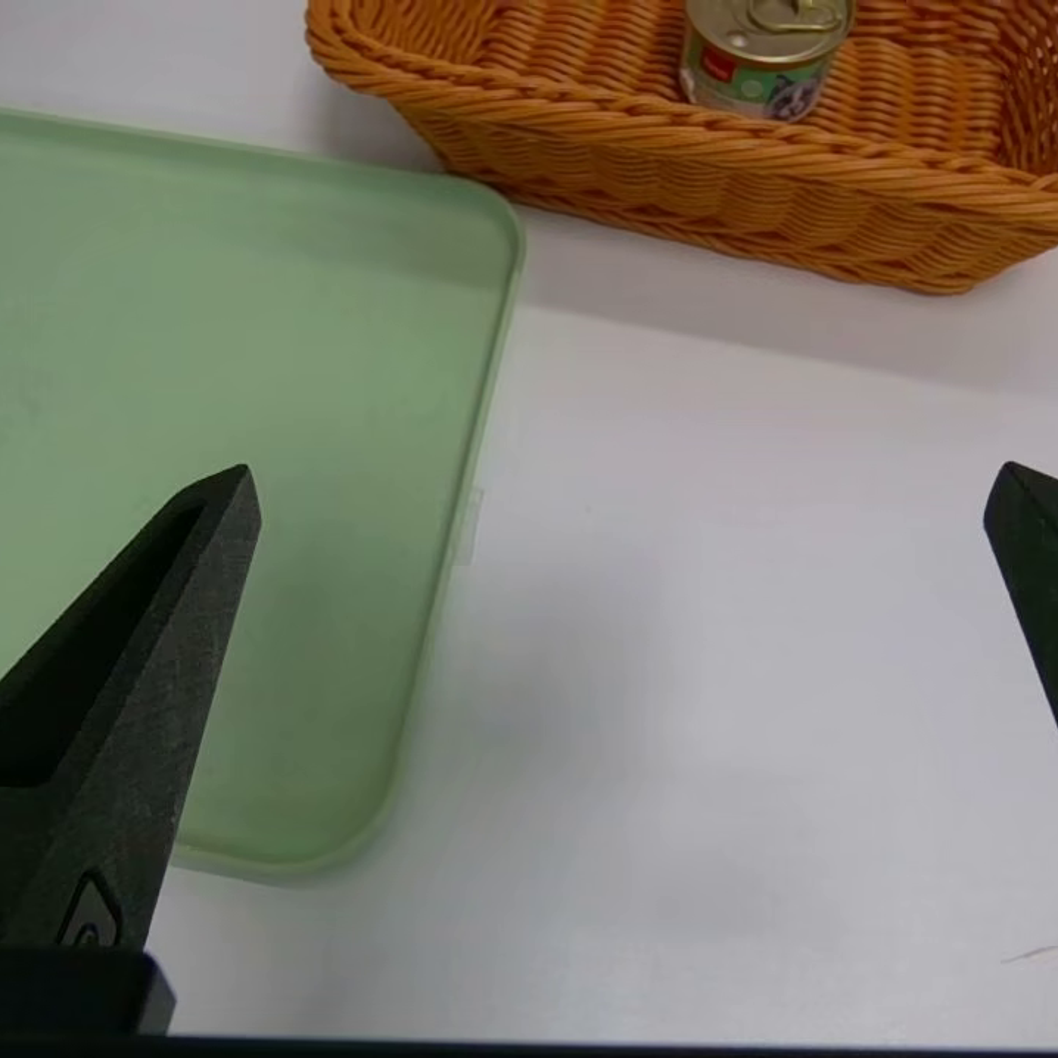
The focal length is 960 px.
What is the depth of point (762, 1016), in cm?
27.5
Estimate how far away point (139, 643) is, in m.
0.088
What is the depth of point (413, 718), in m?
0.305
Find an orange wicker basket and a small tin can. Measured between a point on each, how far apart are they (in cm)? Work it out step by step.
Orange wicker basket: pixel (1004, 137), depth ~ 39.6 cm
Small tin can: pixel (747, 49), depth ~ 36.7 cm
Gap in the image plane ~ 11.6 cm
Depth gap = 39.6 - 36.7 = 2.9 cm
Distance = sqrt(gap in the image plane**2 + depth gap**2) = sqrt(11.6**2 + 2.9**2) = 12.0 cm
